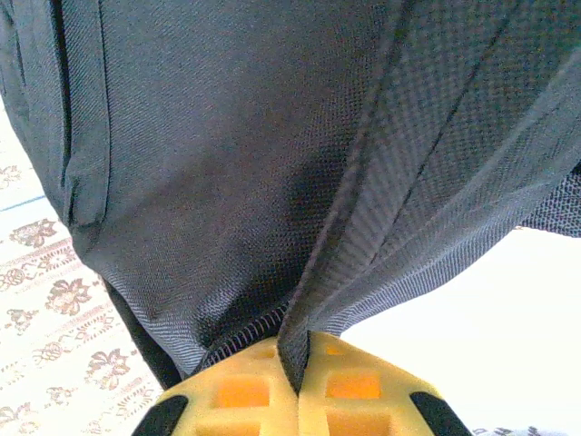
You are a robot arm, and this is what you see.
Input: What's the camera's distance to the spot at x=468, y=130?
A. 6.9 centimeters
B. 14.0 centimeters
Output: A
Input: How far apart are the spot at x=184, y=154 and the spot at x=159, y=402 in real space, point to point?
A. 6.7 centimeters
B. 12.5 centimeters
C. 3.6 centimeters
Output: B
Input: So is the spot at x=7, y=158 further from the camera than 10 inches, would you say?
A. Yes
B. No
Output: A
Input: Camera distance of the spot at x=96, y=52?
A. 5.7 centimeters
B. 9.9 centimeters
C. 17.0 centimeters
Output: C
